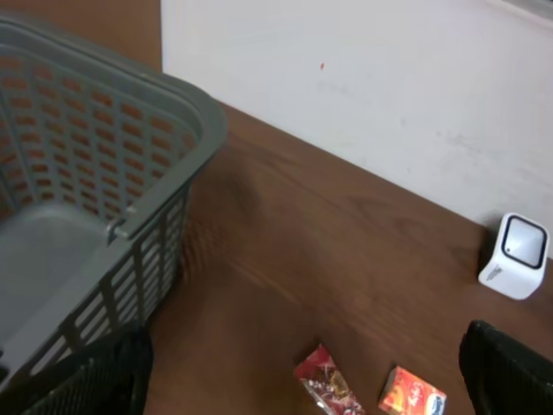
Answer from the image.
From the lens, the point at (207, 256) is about 57 cm away.
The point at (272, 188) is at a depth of 68 cm.
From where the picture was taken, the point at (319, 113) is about 74 cm away.
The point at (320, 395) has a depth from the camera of 44 cm.
